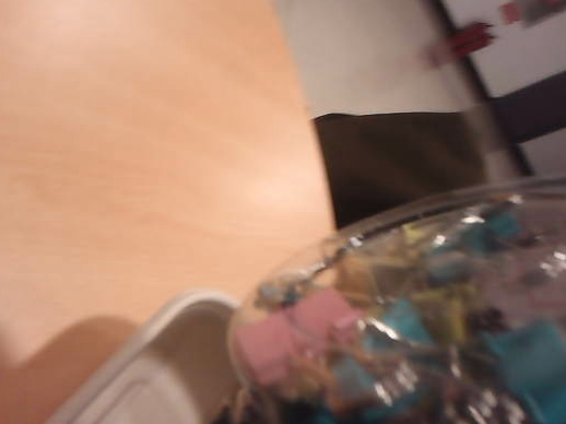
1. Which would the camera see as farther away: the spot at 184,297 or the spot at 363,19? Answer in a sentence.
The spot at 363,19 is farther.
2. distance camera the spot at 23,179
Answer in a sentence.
Its depth is about 0.216 m.
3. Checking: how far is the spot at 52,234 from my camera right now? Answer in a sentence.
I'd estimate 0.220 m.
